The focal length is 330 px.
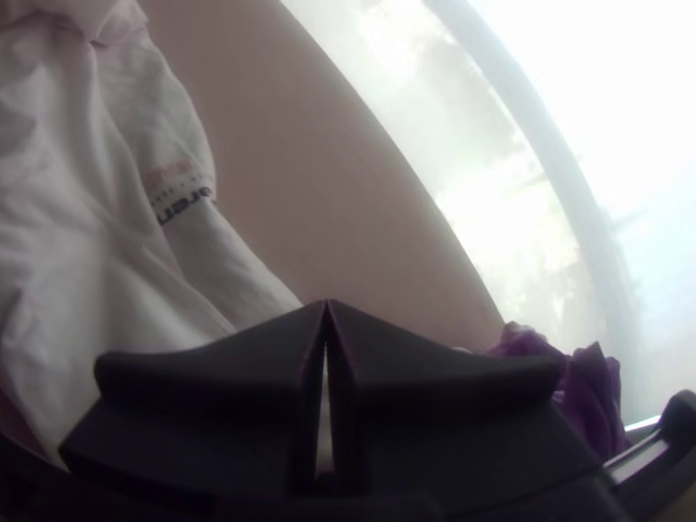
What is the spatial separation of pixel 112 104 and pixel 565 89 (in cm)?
57.6

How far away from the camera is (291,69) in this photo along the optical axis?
33.1 cm

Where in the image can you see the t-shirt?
[75,250]

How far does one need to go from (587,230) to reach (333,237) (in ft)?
1.555

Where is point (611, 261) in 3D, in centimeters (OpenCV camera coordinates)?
(48.3, 1.8, 46.8)

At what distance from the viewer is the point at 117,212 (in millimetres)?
140

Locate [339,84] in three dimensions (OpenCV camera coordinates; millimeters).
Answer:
(-8, -224, 382)

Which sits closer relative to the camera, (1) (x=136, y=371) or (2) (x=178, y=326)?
(1) (x=136, y=371)

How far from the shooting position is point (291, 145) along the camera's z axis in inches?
11.49

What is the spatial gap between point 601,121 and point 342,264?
1.555 feet

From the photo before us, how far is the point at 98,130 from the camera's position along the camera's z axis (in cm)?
14.3

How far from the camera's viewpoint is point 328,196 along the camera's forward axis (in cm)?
30.0

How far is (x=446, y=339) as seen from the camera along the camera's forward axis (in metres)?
0.348

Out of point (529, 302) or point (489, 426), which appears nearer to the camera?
point (489, 426)

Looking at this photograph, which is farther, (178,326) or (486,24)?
(486,24)

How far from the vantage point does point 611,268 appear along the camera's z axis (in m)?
0.472

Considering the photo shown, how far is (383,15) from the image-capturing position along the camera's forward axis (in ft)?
1.481

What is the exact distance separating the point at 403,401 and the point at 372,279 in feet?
0.867
